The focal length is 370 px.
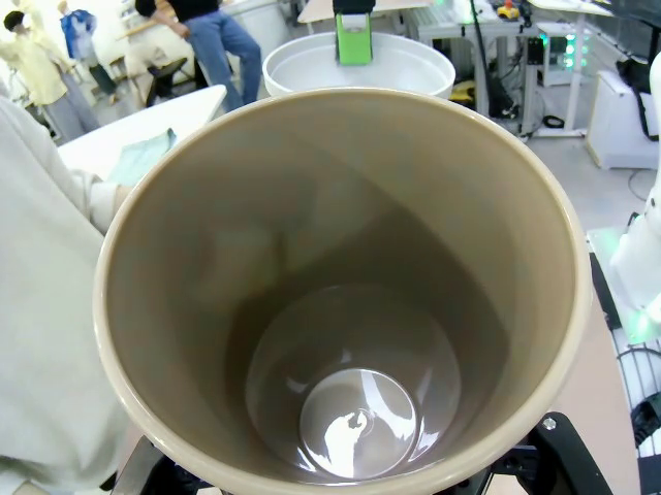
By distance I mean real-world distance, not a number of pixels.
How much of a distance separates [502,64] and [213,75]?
70.74 inches

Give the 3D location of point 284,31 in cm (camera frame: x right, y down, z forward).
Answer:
(-55.3, -268.8, 399.8)

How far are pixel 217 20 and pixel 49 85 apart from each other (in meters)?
1.60

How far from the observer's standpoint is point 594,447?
274 millimetres

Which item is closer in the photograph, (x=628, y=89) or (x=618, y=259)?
(x=618, y=259)

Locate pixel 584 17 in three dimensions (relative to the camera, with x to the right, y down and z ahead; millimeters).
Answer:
(1236, -1150, 1263)

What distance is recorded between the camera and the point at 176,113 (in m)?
1.01

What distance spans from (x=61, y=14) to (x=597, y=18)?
20.627 feet

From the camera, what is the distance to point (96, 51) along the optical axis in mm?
3940

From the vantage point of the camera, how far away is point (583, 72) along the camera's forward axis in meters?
2.26

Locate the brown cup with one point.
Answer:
(341,310)

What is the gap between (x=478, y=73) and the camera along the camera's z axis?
156.9 cm

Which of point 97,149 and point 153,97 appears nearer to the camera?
point 97,149

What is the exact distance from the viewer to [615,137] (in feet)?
4.89

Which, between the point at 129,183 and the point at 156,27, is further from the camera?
the point at 156,27

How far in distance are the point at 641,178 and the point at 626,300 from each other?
176.4cm

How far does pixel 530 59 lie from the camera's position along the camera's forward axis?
4.759 feet

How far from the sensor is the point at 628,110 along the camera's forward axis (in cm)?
132.1
